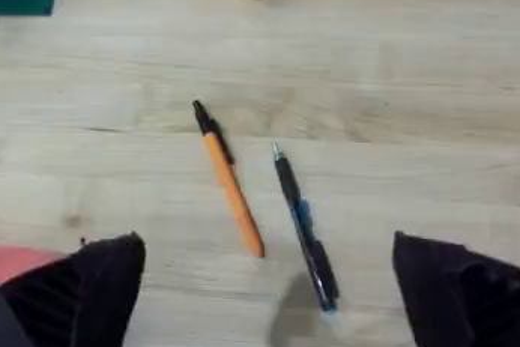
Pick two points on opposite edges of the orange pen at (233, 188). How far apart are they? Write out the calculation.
True size: about 14.5 cm
Endpoints: (200, 102), (260, 257)
Apparent size = sqrt((260 - 200)^2 + (257 - 102)^2) = 166 px
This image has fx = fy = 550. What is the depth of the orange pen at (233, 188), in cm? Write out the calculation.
Distance = focal length * true size / apparent size = 550 * 14.5 / 166 = 48.0 cm
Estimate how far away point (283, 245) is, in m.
0.44
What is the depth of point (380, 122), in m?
0.45
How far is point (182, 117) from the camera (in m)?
0.48
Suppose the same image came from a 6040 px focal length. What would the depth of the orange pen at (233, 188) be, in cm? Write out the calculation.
Distance = focal length * true size / apparent size = 6040 * 14.5 / 166 = 527.6 cm
